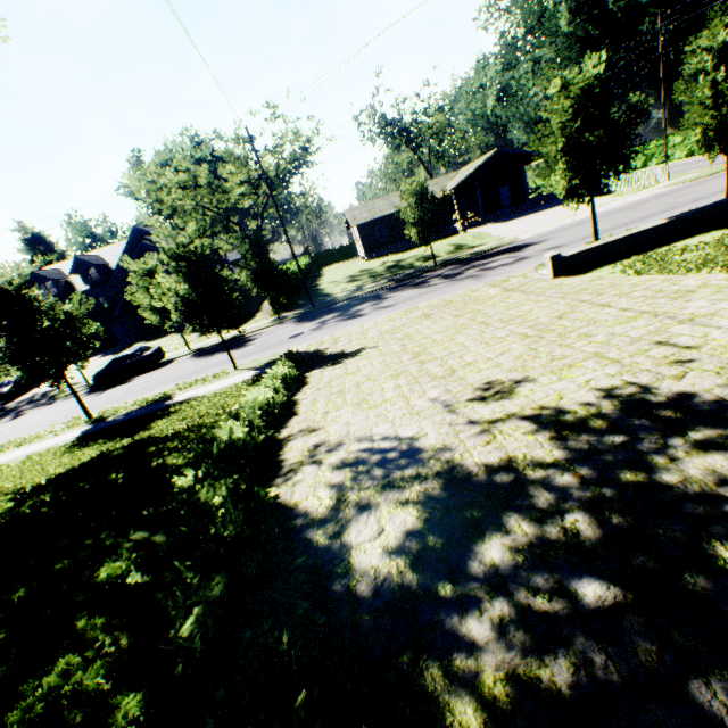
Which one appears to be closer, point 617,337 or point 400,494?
point 400,494

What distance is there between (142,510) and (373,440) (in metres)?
3.44

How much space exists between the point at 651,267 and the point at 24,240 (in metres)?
87.7

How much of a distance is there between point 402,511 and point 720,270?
31.5ft

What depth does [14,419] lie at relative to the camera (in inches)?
953

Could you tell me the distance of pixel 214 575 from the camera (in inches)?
111

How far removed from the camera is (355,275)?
34.1m

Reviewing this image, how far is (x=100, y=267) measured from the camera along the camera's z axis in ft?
137

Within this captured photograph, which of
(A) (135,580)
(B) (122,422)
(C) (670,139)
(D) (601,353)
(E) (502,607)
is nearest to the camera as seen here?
(E) (502,607)

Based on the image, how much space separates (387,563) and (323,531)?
919mm

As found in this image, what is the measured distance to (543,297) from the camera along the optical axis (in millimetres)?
11289

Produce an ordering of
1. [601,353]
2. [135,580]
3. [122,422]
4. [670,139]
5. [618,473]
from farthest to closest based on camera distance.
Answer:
[670,139]
[122,422]
[601,353]
[135,580]
[618,473]

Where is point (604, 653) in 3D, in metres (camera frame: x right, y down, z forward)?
(1.49, 1.79, 2.25)

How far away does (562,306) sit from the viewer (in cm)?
948

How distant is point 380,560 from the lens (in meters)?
3.41

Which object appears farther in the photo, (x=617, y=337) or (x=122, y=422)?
(x=122, y=422)

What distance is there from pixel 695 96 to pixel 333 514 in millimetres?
22344

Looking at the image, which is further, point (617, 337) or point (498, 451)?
point (617, 337)

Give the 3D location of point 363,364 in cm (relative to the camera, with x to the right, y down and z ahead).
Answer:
(-2, 2, 1061)

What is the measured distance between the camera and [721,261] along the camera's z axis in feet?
30.2

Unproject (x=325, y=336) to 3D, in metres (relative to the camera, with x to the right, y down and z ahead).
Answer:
(-1.81, -1.32, 17.27)

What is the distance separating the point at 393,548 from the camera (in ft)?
11.4

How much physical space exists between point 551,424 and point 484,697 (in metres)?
2.99
